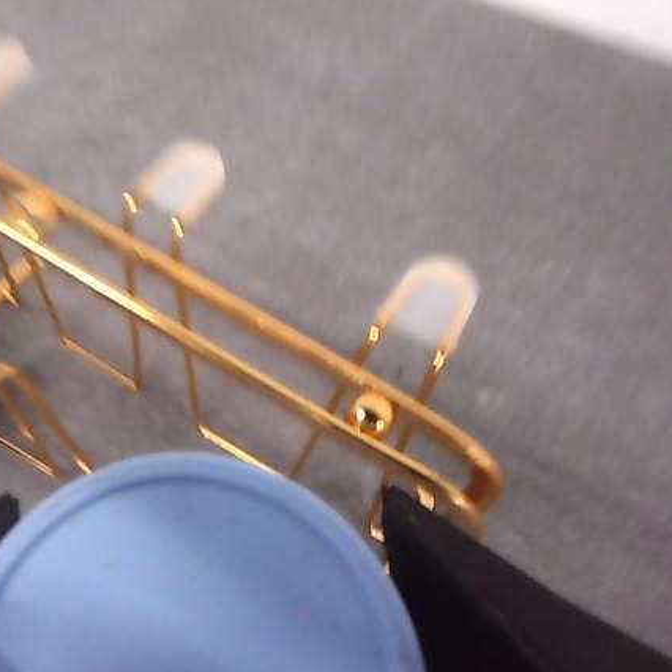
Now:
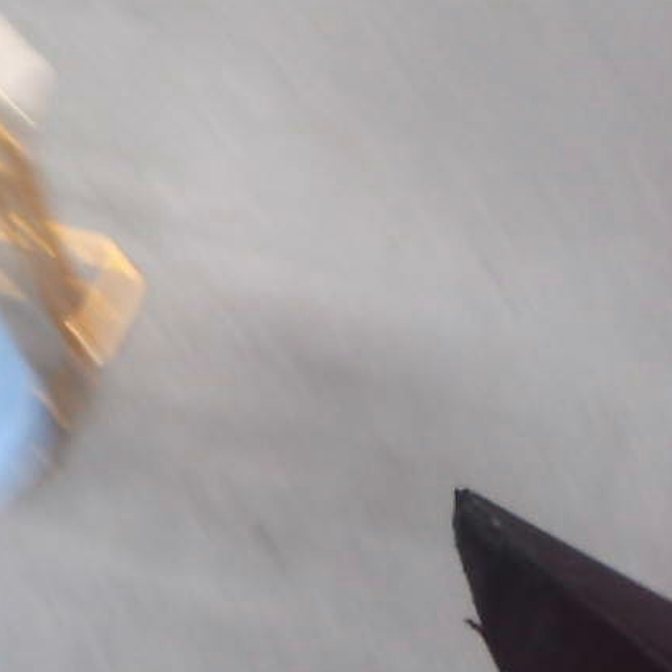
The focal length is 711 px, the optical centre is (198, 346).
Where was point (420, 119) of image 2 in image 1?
out of view
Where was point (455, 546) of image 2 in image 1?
on the gripper
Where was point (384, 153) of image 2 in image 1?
out of view
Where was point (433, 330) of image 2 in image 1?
out of view
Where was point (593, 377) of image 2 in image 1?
out of view
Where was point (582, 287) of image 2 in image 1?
out of view
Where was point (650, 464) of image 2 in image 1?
out of view
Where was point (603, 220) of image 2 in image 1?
out of view
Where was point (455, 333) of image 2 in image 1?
out of view
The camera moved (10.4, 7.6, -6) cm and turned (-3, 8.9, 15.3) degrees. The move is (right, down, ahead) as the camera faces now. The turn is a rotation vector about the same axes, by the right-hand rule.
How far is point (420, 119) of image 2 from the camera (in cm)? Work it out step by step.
Same point in image 1: out of view, so can't triangulate
Depth ≈ 41.1 cm
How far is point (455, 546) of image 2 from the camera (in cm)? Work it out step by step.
Same point in image 1: it moves with the camera, so can't triangulate
Depth ≈ 10.8 cm
